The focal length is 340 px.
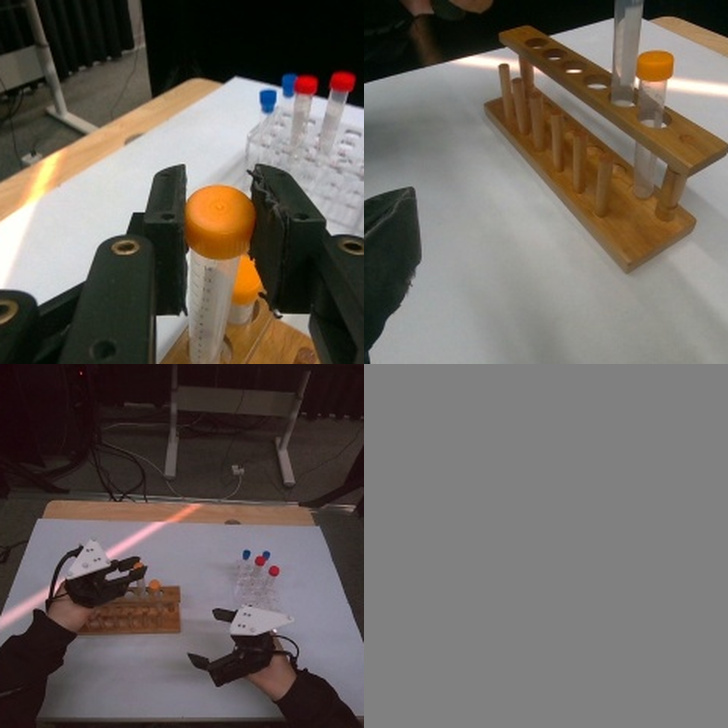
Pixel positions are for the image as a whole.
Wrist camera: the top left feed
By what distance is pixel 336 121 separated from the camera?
13.47 inches

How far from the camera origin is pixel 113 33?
245.8 centimetres

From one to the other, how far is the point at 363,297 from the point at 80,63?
102.39 inches

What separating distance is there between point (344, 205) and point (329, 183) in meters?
0.027

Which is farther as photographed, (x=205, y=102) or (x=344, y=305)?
(x=205, y=102)

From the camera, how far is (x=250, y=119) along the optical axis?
0.519 meters

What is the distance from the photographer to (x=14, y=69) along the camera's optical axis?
159.8 cm

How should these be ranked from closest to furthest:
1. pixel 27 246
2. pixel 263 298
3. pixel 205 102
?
pixel 263 298 < pixel 27 246 < pixel 205 102

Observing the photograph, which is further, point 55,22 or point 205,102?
point 55,22

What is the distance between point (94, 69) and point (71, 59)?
0.184 metres

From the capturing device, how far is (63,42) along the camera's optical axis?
2.220 m

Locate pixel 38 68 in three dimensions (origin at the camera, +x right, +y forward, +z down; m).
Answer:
(-0.708, 1.680, -0.562)

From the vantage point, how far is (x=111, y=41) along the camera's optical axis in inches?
97.96

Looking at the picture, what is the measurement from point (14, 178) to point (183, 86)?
36.3 cm

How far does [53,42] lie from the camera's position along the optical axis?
214.2 cm

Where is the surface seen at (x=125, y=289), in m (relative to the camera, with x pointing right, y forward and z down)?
(-0.010, 0.058, 0.019)

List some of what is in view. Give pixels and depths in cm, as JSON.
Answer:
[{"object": "orange-capped tube", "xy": [219, 221], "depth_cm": 8.7}]

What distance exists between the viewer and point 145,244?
71 millimetres
